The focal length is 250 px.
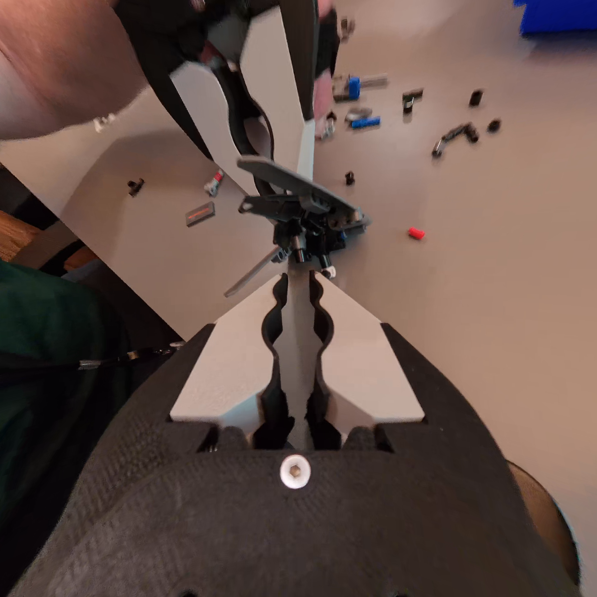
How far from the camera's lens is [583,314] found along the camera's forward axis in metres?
0.130

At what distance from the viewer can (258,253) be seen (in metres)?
0.215

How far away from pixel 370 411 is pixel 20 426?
26.6cm

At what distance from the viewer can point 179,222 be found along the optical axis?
264 millimetres

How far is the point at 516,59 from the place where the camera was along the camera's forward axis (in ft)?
0.643

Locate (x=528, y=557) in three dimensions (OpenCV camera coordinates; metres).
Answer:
(0.039, 0.044, 0.042)

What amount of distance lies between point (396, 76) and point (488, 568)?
1.051ft

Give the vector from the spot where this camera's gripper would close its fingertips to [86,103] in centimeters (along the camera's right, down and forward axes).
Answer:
(-22.5, -19.2, 11.3)

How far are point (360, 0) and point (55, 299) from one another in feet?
1.561

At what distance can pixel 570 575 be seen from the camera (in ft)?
0.324

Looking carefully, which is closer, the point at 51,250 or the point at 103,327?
the point at 103,327

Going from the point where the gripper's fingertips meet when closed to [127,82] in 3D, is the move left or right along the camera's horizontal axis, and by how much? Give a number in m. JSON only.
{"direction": "left", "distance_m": 0.172}

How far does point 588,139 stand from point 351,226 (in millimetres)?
160

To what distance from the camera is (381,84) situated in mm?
236

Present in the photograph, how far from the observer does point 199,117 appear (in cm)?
13.8

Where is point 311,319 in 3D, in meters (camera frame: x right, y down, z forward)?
(0.009, 0.015, 0.179)

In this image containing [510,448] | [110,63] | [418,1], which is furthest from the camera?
[418,1]

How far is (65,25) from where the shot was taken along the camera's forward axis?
0.208 meters

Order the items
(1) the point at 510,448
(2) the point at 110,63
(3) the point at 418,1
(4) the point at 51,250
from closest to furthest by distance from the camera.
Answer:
(1) the point at 510,448
(2) the point at 110,63
(3) the point at 418,1
(4) the point at 51,250

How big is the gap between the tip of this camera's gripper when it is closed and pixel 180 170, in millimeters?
242

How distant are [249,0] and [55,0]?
221 millimetres

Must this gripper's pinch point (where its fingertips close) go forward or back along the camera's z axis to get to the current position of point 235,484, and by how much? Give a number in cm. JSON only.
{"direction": "back", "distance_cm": 10.5}

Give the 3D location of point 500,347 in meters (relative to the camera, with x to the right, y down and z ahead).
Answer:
(0.110, 0.027, 0.137)

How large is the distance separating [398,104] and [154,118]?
34.0 cm

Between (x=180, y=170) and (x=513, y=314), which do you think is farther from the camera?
(x=180, y=170)

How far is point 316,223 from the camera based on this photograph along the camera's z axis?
152 mm

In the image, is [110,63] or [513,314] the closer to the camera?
[513,314]
